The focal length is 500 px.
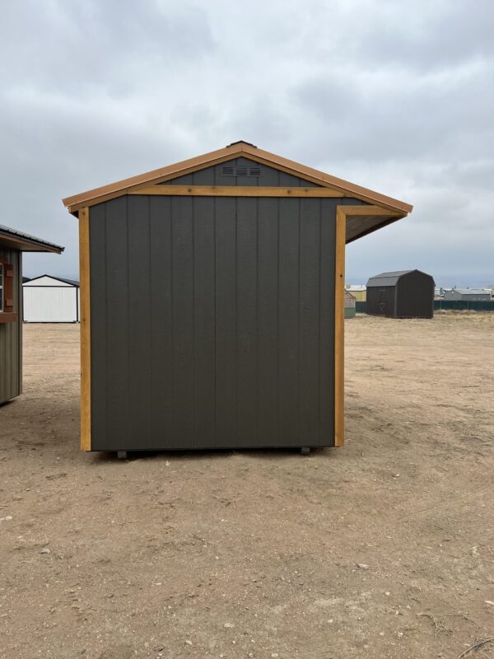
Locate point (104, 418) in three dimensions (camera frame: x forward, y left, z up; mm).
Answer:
(4953, 1412, -880)

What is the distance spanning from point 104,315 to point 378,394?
17.9 feet

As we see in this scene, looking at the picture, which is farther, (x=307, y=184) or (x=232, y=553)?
(x=307, y=184)

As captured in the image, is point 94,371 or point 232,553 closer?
point 232,553

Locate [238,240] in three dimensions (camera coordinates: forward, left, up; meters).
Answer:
(4.98, 0.09, 0.88)

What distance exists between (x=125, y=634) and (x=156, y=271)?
327 cm

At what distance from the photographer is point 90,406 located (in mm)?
4926

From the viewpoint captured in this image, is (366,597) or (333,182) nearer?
(366,597)

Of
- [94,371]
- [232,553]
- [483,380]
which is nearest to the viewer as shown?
[232,553]

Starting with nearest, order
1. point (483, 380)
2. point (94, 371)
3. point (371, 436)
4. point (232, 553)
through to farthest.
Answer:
point (232, 553) < point (94, 371) < point (371, 436) < point (483, 380)

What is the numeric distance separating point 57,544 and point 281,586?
61.4 inches

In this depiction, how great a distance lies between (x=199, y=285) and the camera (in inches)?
197

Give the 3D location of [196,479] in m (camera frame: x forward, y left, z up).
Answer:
(4.46, 0.45, -1.34)

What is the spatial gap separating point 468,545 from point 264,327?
260 cm

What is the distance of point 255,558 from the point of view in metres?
3.18

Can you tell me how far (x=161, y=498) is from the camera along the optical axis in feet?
13.4

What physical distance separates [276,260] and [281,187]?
2.38ft

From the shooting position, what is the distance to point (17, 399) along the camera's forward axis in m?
8.02

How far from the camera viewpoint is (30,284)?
2603 centimetres

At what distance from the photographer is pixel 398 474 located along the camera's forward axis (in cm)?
475

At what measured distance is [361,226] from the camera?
5.82 m

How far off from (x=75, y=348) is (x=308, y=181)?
1223 centimetres

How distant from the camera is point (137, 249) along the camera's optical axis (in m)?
4.91
